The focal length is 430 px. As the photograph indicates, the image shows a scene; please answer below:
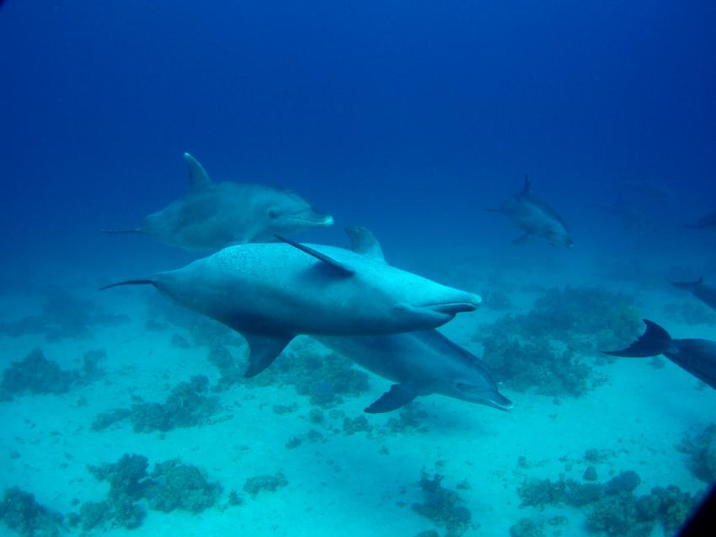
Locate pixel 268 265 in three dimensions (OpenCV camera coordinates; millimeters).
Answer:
(-738, -28, 3533)

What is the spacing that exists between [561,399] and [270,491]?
5.94m

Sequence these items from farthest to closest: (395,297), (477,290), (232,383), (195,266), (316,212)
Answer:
(477,290) > (232,383) > (316,212) > (195,266) > (395,297)

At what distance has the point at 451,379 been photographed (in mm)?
6082

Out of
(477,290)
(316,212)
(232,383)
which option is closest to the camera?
(316,212)

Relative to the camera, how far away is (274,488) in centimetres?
678

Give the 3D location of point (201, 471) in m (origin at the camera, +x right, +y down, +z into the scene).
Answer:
(-2.65, 3.44, 7.28)

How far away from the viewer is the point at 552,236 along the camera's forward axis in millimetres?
10102

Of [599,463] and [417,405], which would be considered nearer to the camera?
[599,463]

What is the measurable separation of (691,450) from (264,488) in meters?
7.10

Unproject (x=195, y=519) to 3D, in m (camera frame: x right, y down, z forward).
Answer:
(-2.41, 3.73, 6.39)

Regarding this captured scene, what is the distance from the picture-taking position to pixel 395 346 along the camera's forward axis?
606cm

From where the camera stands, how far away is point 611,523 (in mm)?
5715

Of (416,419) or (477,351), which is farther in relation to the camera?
(477,351)

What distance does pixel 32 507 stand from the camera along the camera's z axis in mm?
6695

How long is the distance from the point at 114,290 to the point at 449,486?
1994cm

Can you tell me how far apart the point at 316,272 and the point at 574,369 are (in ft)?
26.8

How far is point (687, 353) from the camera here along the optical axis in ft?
20.9

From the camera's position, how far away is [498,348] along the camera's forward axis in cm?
994

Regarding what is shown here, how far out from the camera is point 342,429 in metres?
8.17

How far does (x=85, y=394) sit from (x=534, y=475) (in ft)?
33.5

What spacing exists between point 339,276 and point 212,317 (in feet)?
4.50

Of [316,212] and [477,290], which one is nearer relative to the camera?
[316,212]
